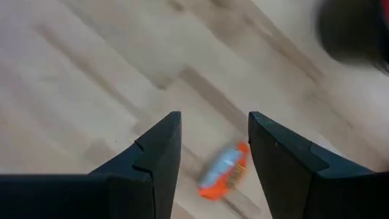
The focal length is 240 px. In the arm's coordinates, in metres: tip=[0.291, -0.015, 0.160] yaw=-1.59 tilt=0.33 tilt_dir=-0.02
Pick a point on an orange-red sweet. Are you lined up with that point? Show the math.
Orange-red sweet: pixel (223, 170)
Where the gripper would land: (208, 96)
Error right in the image ≈ 0.017 m
Error up in the image ≈ -0.082 m
Image right, in the arm's axes = (cos(yaw), sin(yaw)) = (cos(-1.59), sin(-1.59)) = (-0.019, -1.000)
Image up, in the arm's axes = (-sin(yaw), cos(yaw)) = (1.000, -0.019)
Move = error right × image right + error up × image up = 0.017 × (-0.019, -1.000) + (-0.082) × (1.000, -0.019) = (-0.082, -0.015) m
Goal = tip + move = (0.291, -0.015) + (-0.082, -0.015) = (0.209, -0.030) m
Distance to move = √((-0.082)² + (-0.015)²) = 0.083 m
Lined up (within 0.02 m)? 0.083 ≥ 0.02, so no
